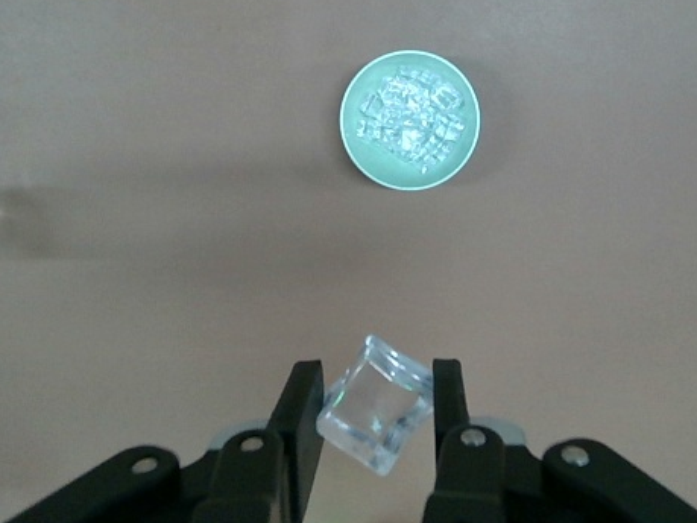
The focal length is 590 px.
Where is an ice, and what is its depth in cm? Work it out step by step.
Location: (375, 406)
Opposite edges: (344, 451), (410, 359)
Apparent size = √((410 − 344)² + (451 − 359)²) = 113 px
Physical size ≈ 3.1 cm
Distance = focal length × physical size / apparent size = 590 × 3.1 / 113 = 16.2 cm
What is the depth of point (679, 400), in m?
0.666
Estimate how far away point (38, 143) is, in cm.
61.9
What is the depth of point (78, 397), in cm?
67.1
